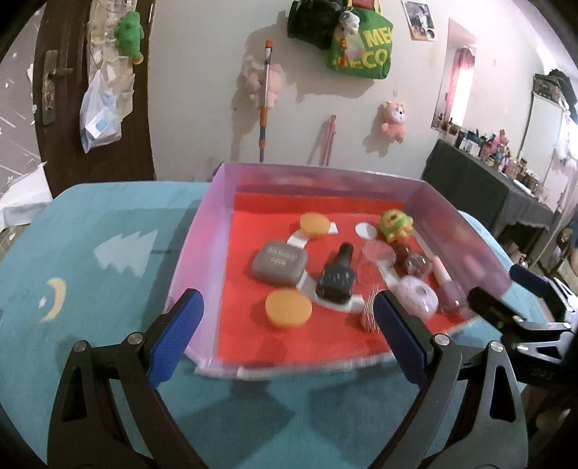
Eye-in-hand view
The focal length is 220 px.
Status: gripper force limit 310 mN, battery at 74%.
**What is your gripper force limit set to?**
310 mN.

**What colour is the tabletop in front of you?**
Teal blue.

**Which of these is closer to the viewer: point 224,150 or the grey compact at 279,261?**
grey compact at 279,261

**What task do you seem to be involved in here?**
You seem to be picking up or placing small items in an open box on a table.

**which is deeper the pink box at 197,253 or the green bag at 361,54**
green bag

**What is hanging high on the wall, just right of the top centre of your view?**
It is a green bag with a printed design.

